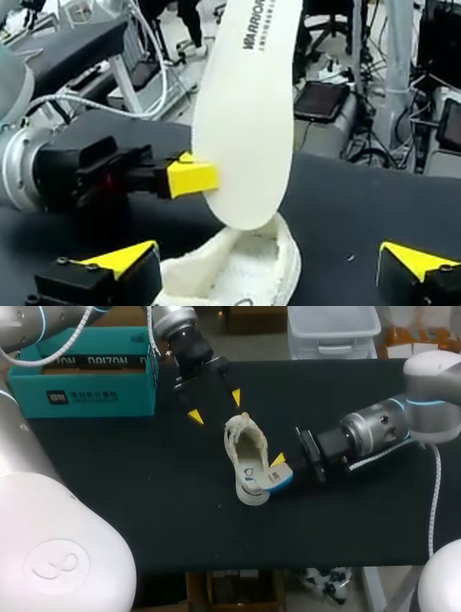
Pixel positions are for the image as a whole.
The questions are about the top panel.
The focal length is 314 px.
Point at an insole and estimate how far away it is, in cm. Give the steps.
Pixel: (249, 93)
Edges: (198, 92), (293, 98)
Span in pixels = √((293 − 198)² + (98 − 92)²) = 95 px
Real span ≈ 7.6 cm
Depth = focal length × real span ÷ span in pixels = 314 × 7.6 ÷ 95 = 25.1 cm
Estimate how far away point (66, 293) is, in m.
0.06
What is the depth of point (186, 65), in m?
2.57
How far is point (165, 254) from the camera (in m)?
0.32
